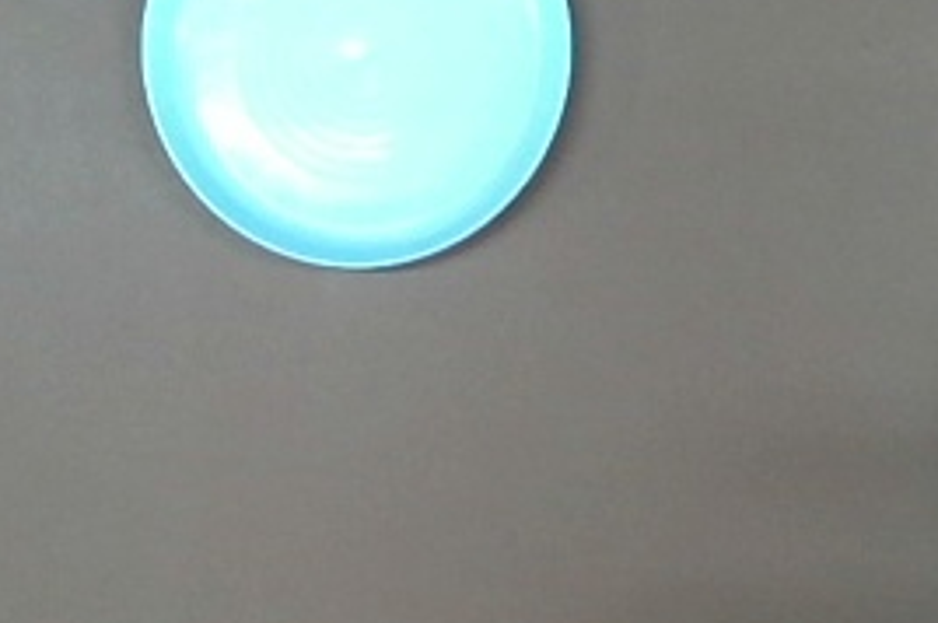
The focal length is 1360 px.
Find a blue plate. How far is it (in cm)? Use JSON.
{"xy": [355, 29], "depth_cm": 59.4}
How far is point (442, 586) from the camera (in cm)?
62.3
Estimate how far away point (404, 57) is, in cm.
59.4
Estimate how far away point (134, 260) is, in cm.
61.2
